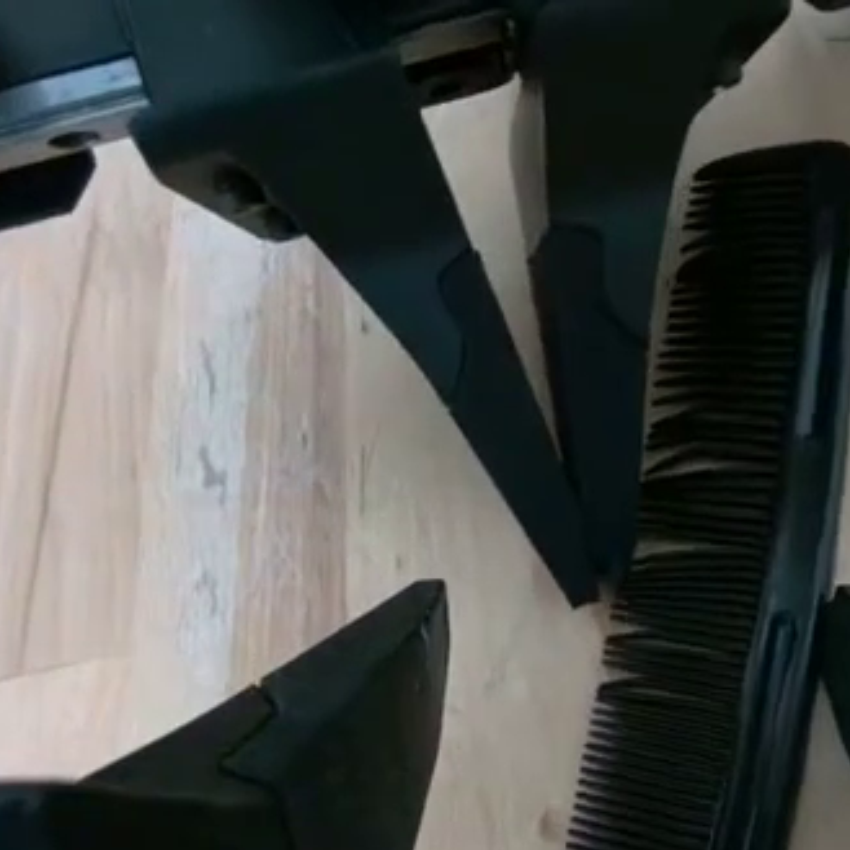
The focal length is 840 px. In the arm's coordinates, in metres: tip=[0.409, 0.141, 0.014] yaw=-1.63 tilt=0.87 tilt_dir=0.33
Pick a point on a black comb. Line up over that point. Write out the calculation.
Black comb: pixel (691, 766)
Going straight down, the gripper lands at: (655, 630)
Gap right in the picture ≈ 0.004 m
Gap up in the picture ≈ -0.019 m
Picture right, in the arm's axes = (cos(yaw), sin(yaw)) = (cos(-1.63), sin(-1.63)) = (-0.059, -0.998)
Picture up, in the arm's axes = (-sin(yaw), cos(yaw)) = (0.998, -0.059)
Move = gap right × picture right + gap up × picture up = 0.004 × (-0.059, -0.998) + (-0.019) × (0.998, -0.059) = (-0.019, -0.003) m
New position = tip + move = (0.409, 0.141) + (-0.019, -0.003) = (0.390, 0.138) m
Length of the move = √((-0.019)² + (-0.003)²) = 0.019 m
Already lined up (within 0.02 m)? 0.019 < 0.02, so yes
